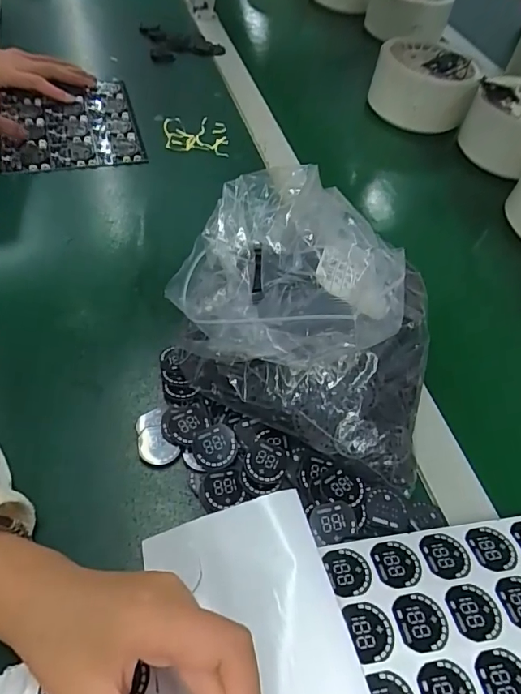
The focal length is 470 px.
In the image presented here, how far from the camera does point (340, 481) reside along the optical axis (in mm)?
326

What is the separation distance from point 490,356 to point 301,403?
49.2 centimetres

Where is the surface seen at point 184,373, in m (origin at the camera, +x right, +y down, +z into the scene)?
(-0.060, 0.021, 0.366)

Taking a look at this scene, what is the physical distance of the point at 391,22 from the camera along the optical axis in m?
0.799

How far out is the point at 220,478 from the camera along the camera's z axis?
32.4 cm

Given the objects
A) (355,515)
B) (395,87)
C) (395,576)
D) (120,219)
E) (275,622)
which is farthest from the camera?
(395,87)

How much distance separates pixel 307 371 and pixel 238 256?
0.123 metres

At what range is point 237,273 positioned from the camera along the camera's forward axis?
0.369 metres

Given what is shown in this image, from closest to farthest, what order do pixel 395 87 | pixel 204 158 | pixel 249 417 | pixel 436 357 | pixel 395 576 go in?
pixel 395 576
pixel 249 417
pixel 204 158
pixel 395 87
pixel 436 357

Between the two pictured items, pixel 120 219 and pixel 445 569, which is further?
pixel 120 219

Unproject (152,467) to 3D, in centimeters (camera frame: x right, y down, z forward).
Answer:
(-7.7, 8.6, 33.1)

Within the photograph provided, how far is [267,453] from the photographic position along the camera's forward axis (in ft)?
1.088

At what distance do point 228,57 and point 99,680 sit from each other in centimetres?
76.9

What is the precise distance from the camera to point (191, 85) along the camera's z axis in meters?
0.643

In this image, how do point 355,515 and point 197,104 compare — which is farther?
point 197,104

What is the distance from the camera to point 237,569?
26.2 cm

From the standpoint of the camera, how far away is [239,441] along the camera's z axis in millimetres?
336

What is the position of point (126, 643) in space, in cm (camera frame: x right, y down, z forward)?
(-5.5, 12.1, 19.0)

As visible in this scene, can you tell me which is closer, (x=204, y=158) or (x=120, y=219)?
(x=120, y=219)

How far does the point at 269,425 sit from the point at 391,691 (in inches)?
6.61

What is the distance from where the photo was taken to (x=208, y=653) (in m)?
0.187

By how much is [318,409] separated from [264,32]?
0.946 metres

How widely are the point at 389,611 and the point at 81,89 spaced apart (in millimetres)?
646
